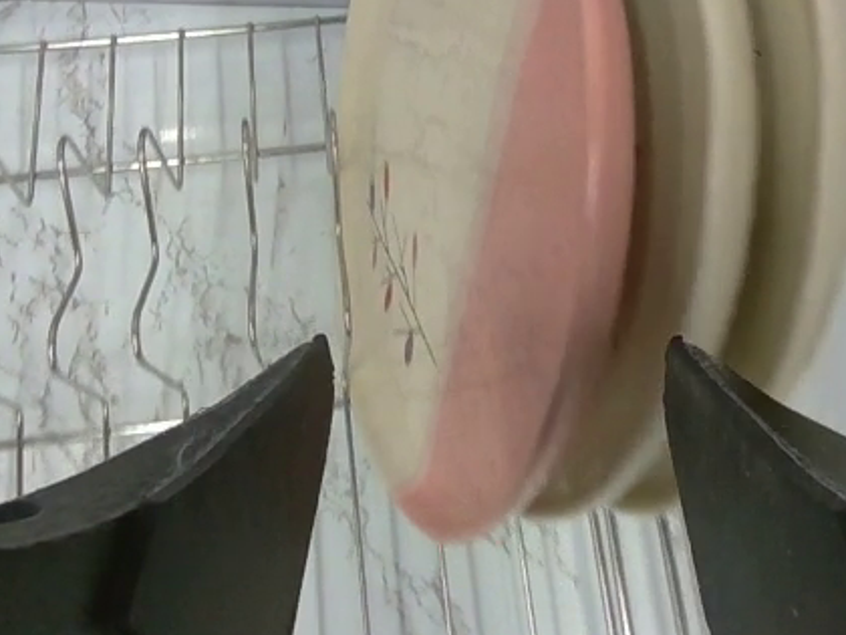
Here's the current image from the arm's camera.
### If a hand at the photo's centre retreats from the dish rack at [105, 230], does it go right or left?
Right

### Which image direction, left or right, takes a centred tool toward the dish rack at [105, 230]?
Left

